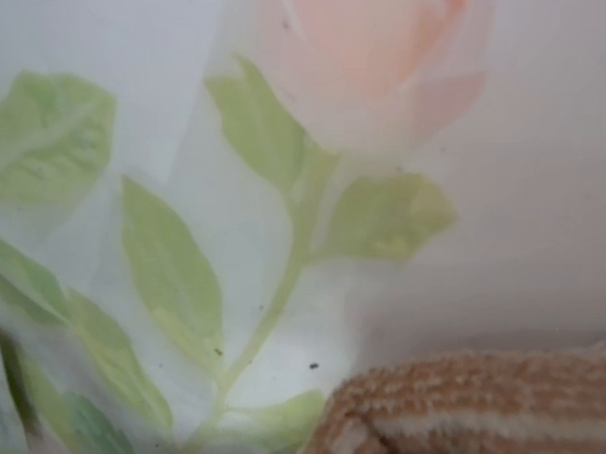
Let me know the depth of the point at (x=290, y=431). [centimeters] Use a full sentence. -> The point at (x=290, y=431) has a depth from the camera of 12.5 cm.
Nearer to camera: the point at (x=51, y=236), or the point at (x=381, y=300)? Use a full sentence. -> Looking at the point at (x=51, y=236) and the point at (x=381, y=300), what sits nearer the lens is the point at (x=381, y=300).
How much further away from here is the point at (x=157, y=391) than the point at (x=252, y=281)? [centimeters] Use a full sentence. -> The distance from the camera to the point at (x=157, y=391) minus the distance to the point at (x=252, y=281) comes out to 3.4 cm.
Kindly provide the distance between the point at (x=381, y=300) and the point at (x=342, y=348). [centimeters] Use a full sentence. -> The Euclidean distance from the point at (x=381, y=300) to the point at (x=342, y=348) measures 1.8 cm.
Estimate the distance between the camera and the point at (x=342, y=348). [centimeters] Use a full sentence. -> From the lens, the point at (x=342, y=348) is about 10.7 cm away.
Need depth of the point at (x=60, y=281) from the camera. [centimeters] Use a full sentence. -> By my estimate, the point at (x=60, y=281) is 14.5 cm from the camera.
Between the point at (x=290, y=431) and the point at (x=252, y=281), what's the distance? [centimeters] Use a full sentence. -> Measured point to point, the point at (x=290, y=431) and the point at (x=252, y=281) are 4.3 cm apart.
